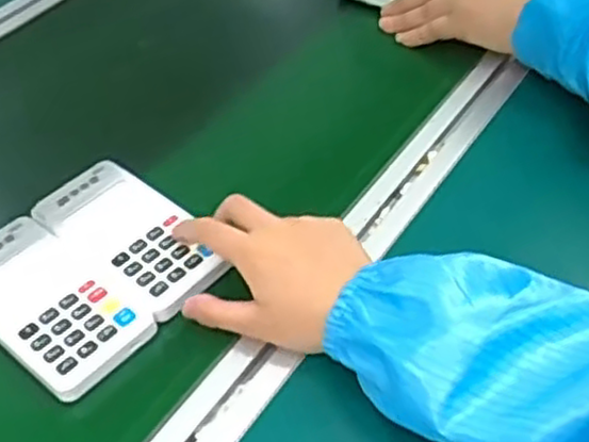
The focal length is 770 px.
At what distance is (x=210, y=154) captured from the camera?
65.8 centimetres

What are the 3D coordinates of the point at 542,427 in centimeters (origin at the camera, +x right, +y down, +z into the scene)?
(11.7, 9.7, 35.7)

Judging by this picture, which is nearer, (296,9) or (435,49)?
(435,49)

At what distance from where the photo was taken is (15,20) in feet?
2.427

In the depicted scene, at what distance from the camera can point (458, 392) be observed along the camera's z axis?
14.81 inches

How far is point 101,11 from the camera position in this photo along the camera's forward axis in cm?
74.8

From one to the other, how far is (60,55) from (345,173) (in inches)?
12.27

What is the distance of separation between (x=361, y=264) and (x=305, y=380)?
0.075 meters

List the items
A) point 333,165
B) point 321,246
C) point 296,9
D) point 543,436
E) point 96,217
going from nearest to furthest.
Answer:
point 543,436
point 321,246
point 96,217
point 333,165
point 296,9

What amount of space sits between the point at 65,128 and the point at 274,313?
13.52 inches

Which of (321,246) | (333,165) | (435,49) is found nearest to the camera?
(321,246)

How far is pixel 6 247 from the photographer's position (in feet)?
1.729

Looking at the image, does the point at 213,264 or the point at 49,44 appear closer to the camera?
the point at 213,264

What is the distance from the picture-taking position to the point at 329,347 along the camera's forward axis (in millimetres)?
433

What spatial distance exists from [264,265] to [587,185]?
0.281 metres

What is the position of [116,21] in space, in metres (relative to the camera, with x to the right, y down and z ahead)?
(-0.167, -0.188, 0.745)

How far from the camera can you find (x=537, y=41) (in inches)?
22.78

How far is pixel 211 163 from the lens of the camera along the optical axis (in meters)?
0.647

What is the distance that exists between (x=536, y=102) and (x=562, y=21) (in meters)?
0.080

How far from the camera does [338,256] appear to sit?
17.99 inches

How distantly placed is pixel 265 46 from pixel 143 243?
0.931 ft

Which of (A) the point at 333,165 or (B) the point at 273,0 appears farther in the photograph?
(B) the point at 273,0

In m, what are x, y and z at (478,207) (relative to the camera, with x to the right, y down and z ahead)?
(0.157, -0.012, 0.650)
